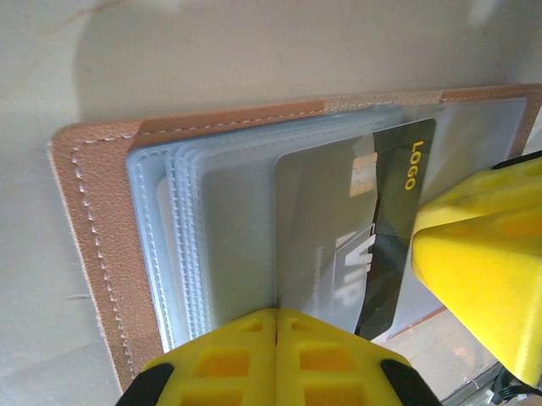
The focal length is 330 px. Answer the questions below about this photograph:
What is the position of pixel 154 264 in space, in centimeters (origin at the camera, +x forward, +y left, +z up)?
(7.5, 2.6, -1.4)

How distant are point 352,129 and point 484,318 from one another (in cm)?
5.9

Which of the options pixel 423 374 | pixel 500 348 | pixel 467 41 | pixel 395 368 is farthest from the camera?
pixel 423 374

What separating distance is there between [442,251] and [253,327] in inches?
2.17

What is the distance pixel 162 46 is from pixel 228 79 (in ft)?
0.048

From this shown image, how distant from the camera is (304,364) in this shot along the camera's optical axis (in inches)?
2.83

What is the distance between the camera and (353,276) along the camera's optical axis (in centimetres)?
10.3

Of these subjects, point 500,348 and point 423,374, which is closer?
point 500,348

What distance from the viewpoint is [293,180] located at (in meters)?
0.075

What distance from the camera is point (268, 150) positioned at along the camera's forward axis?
6.9cm

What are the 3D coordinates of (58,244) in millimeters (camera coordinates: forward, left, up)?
(68, 44, -9)

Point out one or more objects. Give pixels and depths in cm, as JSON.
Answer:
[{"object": "dark credit card", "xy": [339, 245], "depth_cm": 9.3}, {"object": "card holder", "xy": [93, 211], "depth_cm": 6.6}]

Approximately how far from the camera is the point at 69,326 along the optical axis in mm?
77

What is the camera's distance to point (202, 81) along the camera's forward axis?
6.8 cm

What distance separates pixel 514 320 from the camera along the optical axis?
3.01 inches

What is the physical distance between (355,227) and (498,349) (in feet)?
0.151

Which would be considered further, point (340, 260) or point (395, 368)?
point (340, 260)

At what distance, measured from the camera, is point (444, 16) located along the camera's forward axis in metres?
0.093
